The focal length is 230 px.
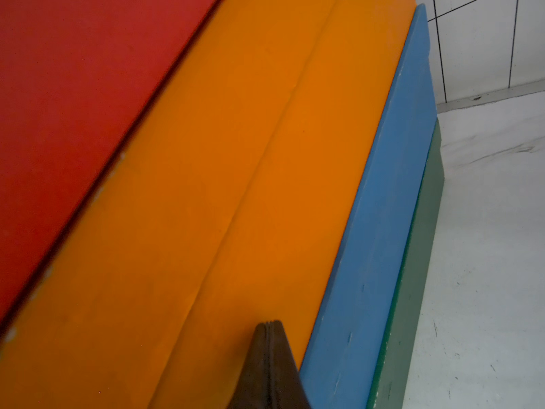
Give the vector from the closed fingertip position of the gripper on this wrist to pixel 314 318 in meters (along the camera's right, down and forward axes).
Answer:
(0.023, 0.007, 0.028)

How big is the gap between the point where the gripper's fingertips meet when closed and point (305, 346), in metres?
0.035

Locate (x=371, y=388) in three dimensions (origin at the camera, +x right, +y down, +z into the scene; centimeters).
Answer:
(8.3, 14.4, 19.3)

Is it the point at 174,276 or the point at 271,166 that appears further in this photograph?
the point at 271,166

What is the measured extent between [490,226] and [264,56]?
0.361 meters

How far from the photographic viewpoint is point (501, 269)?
0.270 meters

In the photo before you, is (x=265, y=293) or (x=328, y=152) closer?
(x=265, y=293)

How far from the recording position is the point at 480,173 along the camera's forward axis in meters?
0.327

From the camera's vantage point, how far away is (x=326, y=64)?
10.6 cm

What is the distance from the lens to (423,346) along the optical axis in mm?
278

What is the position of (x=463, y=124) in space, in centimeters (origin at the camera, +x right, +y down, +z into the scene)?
(31.0, -12.2, 37.4)

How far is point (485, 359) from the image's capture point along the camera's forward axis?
0.244 metres

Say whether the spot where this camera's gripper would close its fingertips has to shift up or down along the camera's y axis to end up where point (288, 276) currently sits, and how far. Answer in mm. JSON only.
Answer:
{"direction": "up", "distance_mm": 20}

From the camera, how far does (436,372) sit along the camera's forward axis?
26.1cm

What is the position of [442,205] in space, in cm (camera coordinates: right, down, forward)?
(25.0, 0.2, 33.7)

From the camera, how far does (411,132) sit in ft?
0.656

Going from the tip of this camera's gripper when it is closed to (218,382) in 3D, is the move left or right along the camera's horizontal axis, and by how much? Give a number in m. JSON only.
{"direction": "left", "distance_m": 0.019}

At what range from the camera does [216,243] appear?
0.246 ft

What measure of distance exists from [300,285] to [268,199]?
4.6cm

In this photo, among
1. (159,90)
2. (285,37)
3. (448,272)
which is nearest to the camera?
(159,90)

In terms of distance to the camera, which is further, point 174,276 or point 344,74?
point 344,74

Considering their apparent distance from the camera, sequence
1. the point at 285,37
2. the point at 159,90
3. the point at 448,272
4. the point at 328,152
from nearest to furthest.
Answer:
the point at 159,90, the point at 285,37, the point at 328,152, the point at 448,272

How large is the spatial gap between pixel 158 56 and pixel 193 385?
0.301 ft

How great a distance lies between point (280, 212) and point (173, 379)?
2.46 inches

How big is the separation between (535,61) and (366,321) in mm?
440

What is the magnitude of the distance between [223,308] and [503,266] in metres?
0.346

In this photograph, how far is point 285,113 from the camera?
9.0 centimetres
